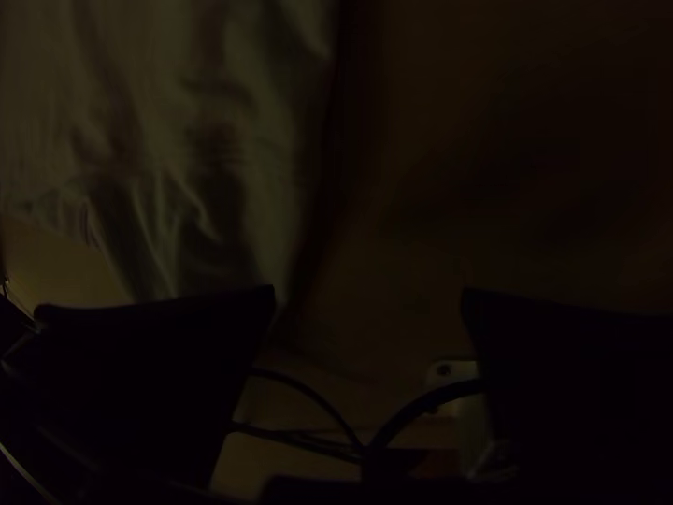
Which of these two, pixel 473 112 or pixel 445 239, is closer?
pixel 473 112

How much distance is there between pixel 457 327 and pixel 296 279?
8.1 centimetres

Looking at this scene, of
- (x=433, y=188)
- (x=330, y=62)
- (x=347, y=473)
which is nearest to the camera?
(x=330, y=62)

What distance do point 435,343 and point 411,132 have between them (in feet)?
0.342

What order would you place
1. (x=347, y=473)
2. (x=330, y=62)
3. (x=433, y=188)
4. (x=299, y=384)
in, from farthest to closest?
1. (x=347, y=473)
2. (x=299, y=384)
3. (x=433, y=188)
4. (x=330, y=62)

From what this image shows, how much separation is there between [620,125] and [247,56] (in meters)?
0.158

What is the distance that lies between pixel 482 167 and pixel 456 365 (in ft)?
0.349

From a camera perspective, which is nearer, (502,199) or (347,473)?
(502,199)

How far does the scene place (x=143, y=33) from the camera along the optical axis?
0.110 metres

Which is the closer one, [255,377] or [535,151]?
[535,151]

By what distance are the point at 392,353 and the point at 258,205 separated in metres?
0.100

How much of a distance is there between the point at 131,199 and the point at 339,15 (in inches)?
5.39

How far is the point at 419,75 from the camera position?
0.102 metres

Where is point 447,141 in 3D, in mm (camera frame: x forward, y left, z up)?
(111, -41, 41)

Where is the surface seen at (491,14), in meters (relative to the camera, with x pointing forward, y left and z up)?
(0.084, -0.056, 0.087)

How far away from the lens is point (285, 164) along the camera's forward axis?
11.7 cm

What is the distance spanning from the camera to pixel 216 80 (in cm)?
11.0

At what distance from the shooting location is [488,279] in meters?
0.133

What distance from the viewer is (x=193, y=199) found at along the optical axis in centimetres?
13.4

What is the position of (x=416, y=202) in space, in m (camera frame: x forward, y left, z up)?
(0.124, -0.032, 0.020)

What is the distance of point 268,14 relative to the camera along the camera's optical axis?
94mm

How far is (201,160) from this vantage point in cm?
12.7

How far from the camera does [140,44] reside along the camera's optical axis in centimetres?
11.3
